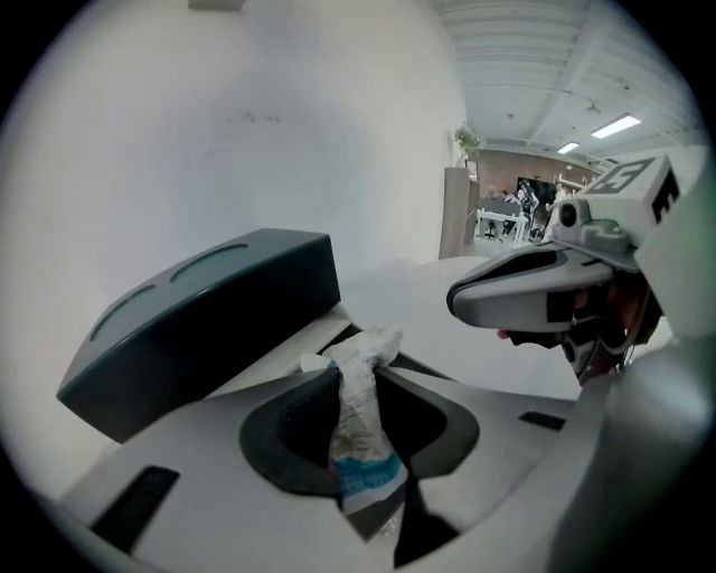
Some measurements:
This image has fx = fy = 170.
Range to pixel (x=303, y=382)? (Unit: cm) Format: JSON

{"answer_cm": 7.4}

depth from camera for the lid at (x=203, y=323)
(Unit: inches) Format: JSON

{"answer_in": 3.2}

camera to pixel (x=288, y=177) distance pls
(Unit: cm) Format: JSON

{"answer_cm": 22.0}

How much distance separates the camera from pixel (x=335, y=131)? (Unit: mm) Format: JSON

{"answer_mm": 245}

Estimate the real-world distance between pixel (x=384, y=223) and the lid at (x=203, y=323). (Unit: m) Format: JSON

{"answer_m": 0.452}

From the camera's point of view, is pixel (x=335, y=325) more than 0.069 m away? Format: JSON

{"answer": true}

